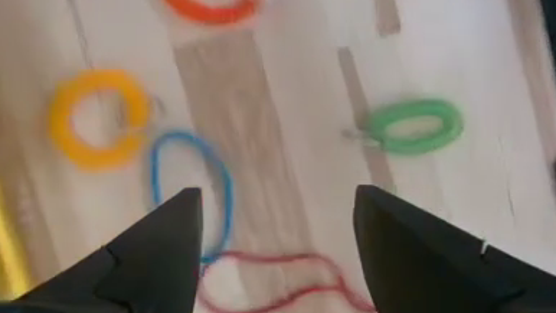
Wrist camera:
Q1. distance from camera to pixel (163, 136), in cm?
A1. 24.5 centimetres

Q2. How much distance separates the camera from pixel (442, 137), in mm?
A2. 284 millimetres

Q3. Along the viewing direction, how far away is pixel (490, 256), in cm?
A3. 7.5 centimetres

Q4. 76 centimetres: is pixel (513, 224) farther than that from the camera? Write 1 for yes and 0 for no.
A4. 0

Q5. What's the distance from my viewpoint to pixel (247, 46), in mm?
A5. 253 millimetres

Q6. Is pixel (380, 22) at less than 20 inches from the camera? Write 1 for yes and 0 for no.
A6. 1

